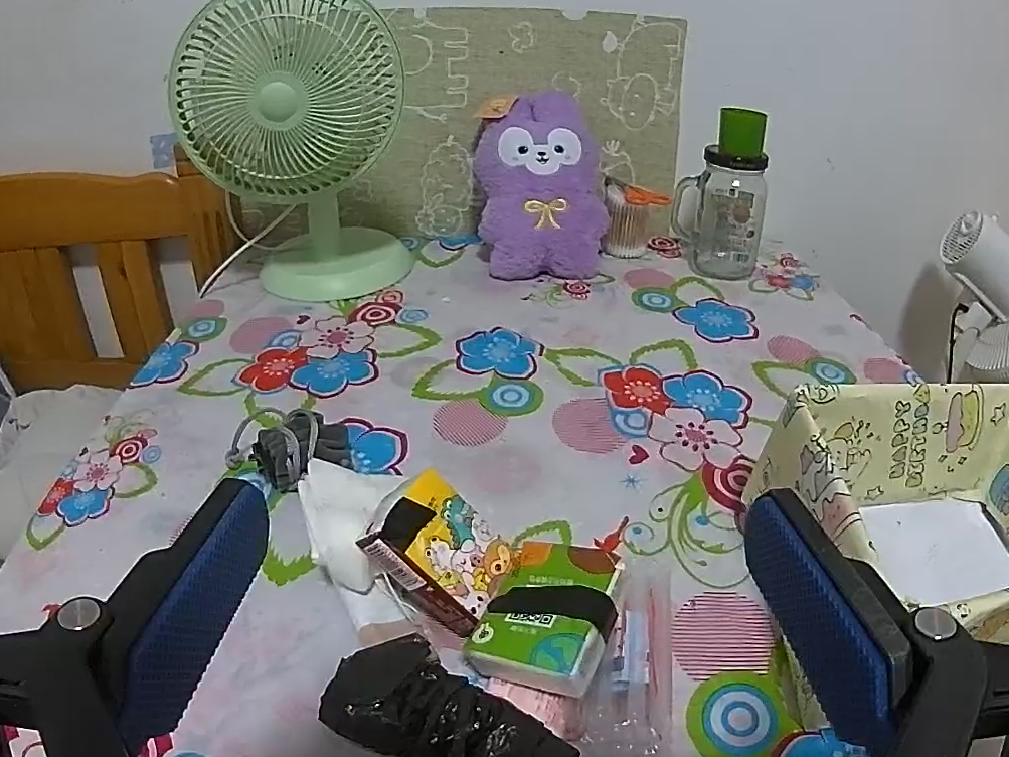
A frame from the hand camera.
greater camera distance (the green tissue pack, the purple plush)	The purple plush.
estimated width of the purple plush	13 cm.
the black bundled bag at 393,698 camera depth	21 cm.
direct distance the purple plush at 544,220–the black bundled bag at 393,698	50 cm.
